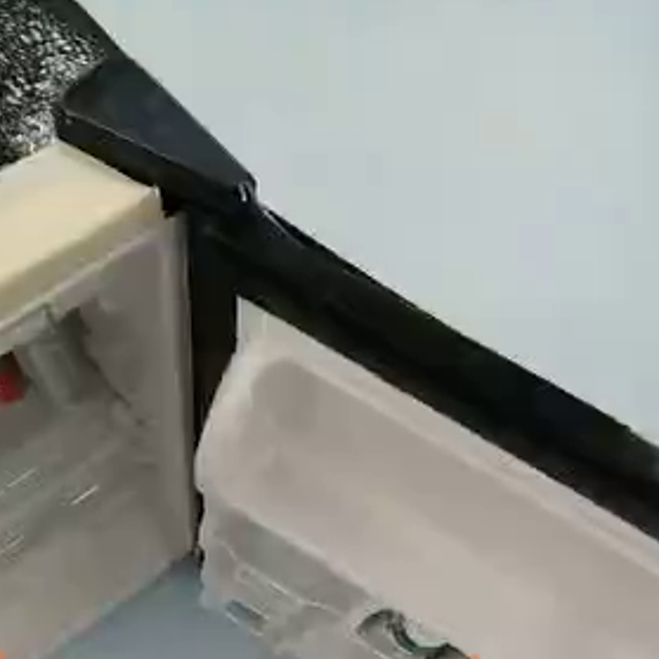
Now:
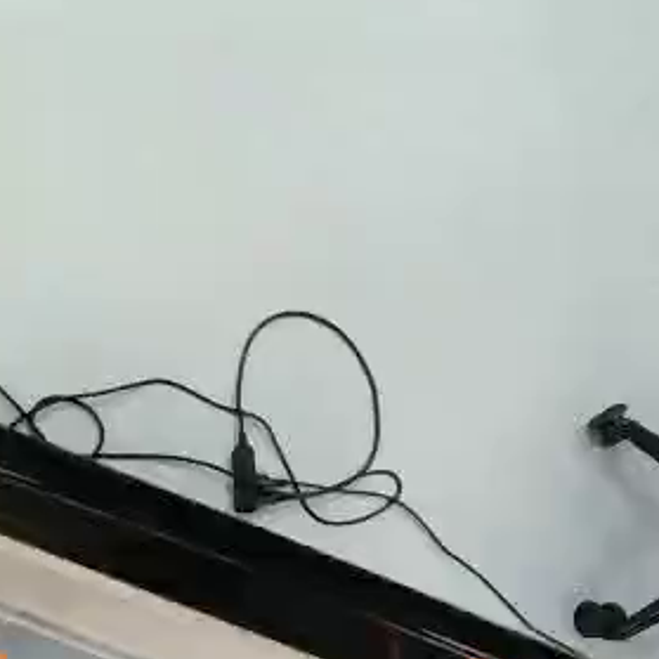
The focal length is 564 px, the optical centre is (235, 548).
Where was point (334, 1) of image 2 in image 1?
[473, 151]
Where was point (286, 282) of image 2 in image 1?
hidden
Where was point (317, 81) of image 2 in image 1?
[452, 209]
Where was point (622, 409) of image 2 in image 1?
out of view
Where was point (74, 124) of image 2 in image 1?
hidden
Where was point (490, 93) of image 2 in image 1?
[601, 241]
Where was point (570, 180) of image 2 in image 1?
out of view
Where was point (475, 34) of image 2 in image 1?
[592, 194]
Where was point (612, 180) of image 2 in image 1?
out of view
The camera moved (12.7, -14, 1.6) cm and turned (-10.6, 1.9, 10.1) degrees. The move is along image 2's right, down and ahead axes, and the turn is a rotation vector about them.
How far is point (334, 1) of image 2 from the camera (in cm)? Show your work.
In image 1: (473, 151)
Lens distortion: too large to triangulate
Depth by eye ≈ 110.1 cm
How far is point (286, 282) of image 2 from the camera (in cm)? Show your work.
In image 1: hidden, so can't triangulate
Depth by eye ≈ 106.5 cm
